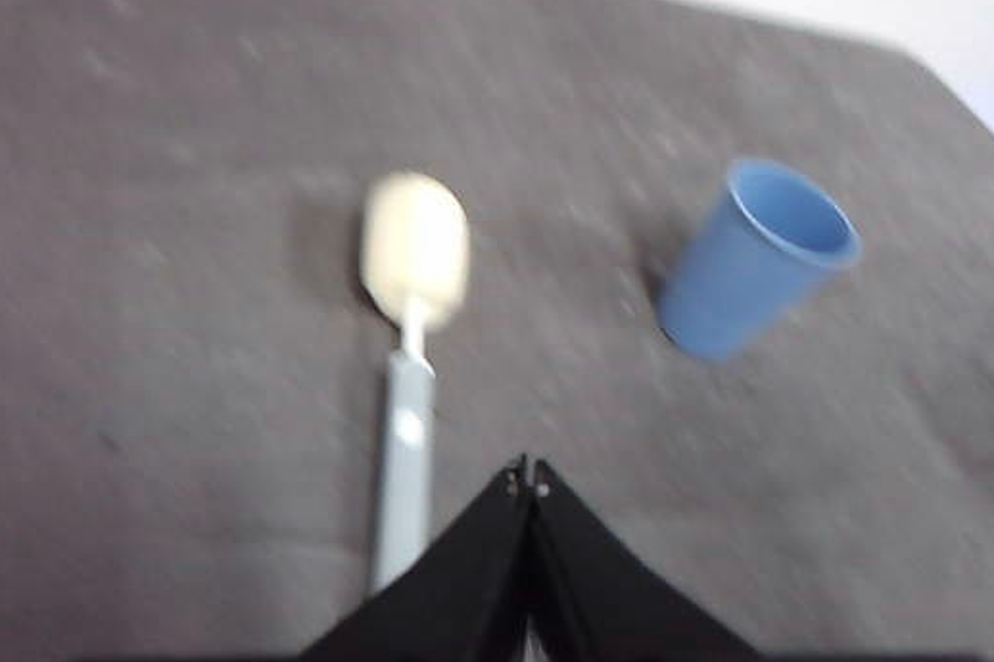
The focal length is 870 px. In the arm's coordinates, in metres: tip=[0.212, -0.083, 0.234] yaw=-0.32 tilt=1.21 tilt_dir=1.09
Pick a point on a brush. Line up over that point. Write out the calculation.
Brush: at (411, 355)
Where the gripper would land: below the image
Error right in the image: about 0.022 m
Error up in the image: about 0.221 m
Image right, in the arm's axes = (cos(yaw), sin(yaw)) = (cos(-0.32), sin(-0.32)) = (0.949, -0.315)
Image up, in the arm's axes = (-sin(yaw), cos(yaw)) = (0.315, 0.949)
Move = error right * image right + error up * image up = 0.022 * (0.949, -0.315) + 0.221 * (0.315, 0.949) = (0.090, 0.203) m
New position = tip + move = (0.212, -0.083) + (0.090, 0.203) = (0.302, 0.120) m
Distance to move = sqrt(0.090^2 + 0.203^2) = 0.222 m
Already lined up (within 0.02 m)? 0.222 >= 0.02, so no
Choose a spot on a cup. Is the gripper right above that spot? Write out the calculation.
Cup: at (757, 256)
Where the gripper would land: below the image
Error right in the image: about 0.187 m
Error up in the image: about 0.287 m
Image right, in the arm's axes = (cos(yaw), sin(yaw)) = (cos(-0.32), sin(-0.32)) = (0.949, -0.315)
Image up, in the arm's axes = (-sin(yaw), cos(yaw)) = (0.315, 0.949)
Move = error right * image right + error up * image up = 0.187 * (0.949, -0.315) + 0.287 * (0.315, 0.949) = (0.268, 0.213) m
New position = tip + move = (0.212, -0.083) + (0.268, 0.213) = (0.480, 0.130) m
Distance to move = sqrt(0.268^2 + 0.213^2) = 0.342 m
Lined up (within 0.02 m)? 0.342 >= 0.02, so no
